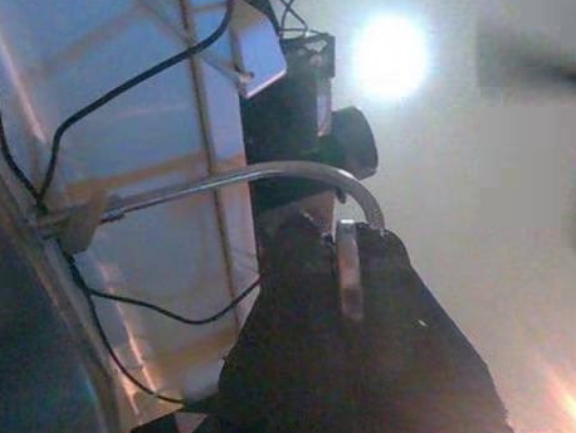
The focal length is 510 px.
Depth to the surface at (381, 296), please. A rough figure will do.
7 cm
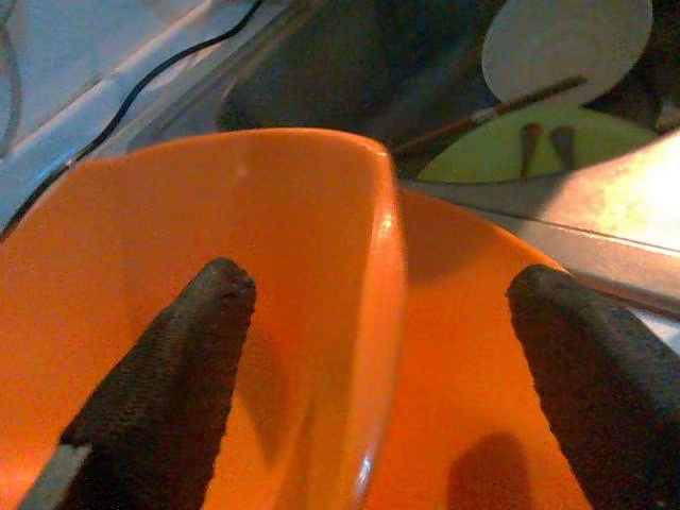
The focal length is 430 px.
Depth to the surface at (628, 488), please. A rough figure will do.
6 cm
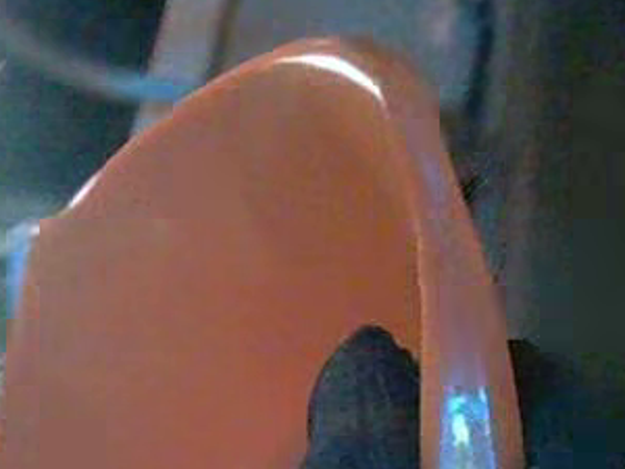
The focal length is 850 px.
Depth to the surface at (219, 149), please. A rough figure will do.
15 cm
